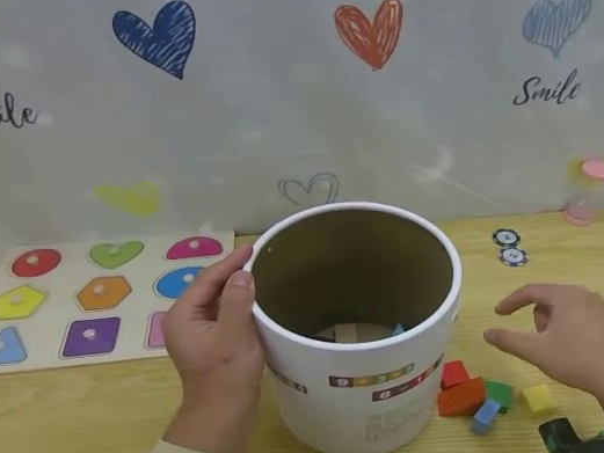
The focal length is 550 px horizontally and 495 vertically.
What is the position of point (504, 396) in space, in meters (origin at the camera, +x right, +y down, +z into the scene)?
(0.213, 0.199, 0.543)

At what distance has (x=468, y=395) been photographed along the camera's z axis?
54.7cm

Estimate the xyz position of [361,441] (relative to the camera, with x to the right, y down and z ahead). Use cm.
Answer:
(5.5, 22.0, 49.3)

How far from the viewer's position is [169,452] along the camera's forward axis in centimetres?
40.5

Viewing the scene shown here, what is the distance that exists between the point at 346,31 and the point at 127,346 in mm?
451

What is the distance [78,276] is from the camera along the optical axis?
29.50 inches

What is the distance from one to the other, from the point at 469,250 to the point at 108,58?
0.51m

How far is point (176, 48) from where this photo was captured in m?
0.58

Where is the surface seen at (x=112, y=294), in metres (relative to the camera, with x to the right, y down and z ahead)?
(-0.229, 0.094, 0.718)

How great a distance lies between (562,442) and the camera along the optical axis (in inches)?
16.03

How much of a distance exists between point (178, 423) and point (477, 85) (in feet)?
1.61

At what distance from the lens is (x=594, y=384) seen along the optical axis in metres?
0.38

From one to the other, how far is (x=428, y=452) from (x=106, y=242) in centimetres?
52.2

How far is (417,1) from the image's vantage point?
0.56 metres

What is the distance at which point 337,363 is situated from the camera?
404 mm

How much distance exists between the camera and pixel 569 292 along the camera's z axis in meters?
0.43

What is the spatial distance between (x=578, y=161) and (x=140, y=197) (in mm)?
573
